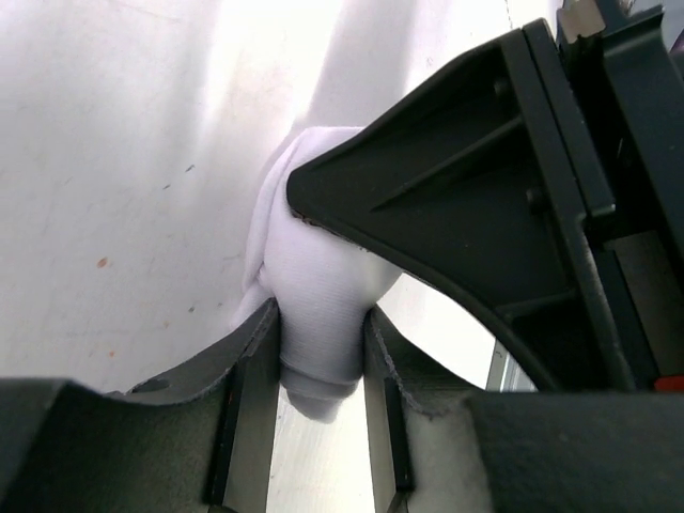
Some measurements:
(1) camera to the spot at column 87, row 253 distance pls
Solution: 11.9 cm
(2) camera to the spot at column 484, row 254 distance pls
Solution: 9.8 cm
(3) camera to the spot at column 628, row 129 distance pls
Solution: 7.8 cm
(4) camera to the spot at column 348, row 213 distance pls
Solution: 12.4 cm
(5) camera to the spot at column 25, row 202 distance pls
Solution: 10.9 cm
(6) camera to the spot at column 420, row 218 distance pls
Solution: 11.1 cm
